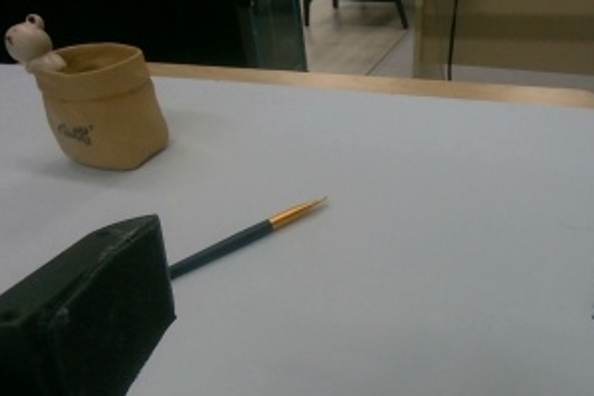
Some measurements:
### What's the grasp width for the tan pot?
7.9 cm.

